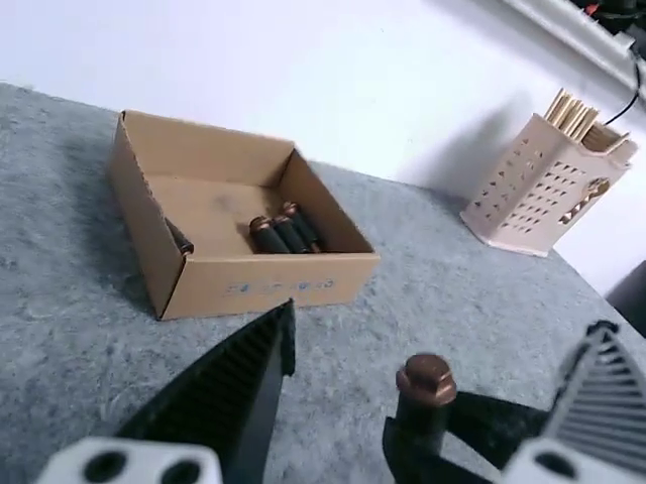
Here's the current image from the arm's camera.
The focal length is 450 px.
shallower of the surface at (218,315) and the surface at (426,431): the surface at (426,431)
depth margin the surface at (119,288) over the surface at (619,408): 18.2 centimeters
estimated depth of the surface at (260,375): 10.1 centimeters
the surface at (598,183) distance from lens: 57.1 centimeters
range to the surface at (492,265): 54.3 centimeters
